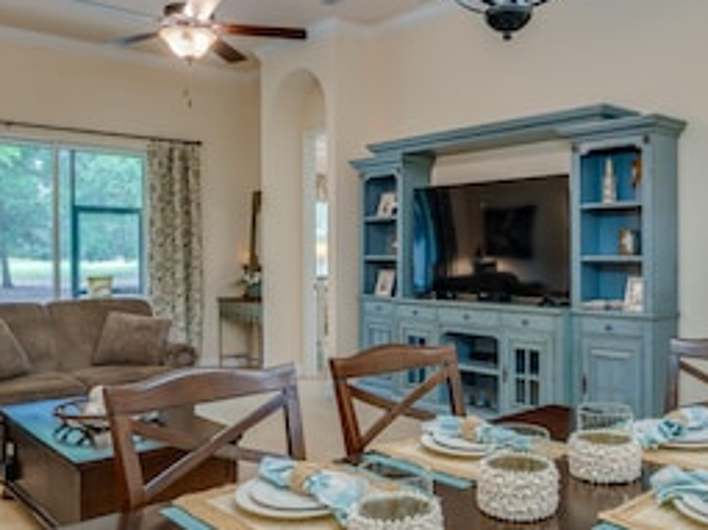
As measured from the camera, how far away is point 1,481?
404 centimetres

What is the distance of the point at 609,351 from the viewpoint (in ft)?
14.1

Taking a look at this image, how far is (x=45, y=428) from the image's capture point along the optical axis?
3.55 m

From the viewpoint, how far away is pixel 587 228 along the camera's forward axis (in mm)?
4560

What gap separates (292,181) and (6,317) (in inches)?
107

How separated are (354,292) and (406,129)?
4.53 ft

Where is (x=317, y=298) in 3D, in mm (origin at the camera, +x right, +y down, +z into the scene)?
(-296, 300, 7028)

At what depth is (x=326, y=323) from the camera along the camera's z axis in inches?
272

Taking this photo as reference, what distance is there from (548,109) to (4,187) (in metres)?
4.56

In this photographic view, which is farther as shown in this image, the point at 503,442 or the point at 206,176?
the point at 206,176

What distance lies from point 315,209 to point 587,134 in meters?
3.18

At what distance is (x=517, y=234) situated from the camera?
16.4 feet

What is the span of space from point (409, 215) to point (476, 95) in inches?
38.9

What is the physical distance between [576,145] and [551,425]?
2.69 metres

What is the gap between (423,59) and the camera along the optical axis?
235 inches

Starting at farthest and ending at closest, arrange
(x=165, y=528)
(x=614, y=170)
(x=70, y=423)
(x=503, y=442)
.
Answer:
(x=614, y=170), (x=70, y=423), (x=503, y=442), (x=165, y=528)

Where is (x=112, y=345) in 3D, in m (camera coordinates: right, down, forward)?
(-1.62, 0.55, 5.41)

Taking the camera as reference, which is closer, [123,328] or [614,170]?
[614,170]

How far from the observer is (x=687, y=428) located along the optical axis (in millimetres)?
1866

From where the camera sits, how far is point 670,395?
7.41 ft

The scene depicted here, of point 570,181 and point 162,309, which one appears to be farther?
point 162,309

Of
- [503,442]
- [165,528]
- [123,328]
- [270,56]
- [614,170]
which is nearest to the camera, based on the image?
[165,528]

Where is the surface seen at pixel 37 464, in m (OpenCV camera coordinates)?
(-1.35, 0.86, 3.47)
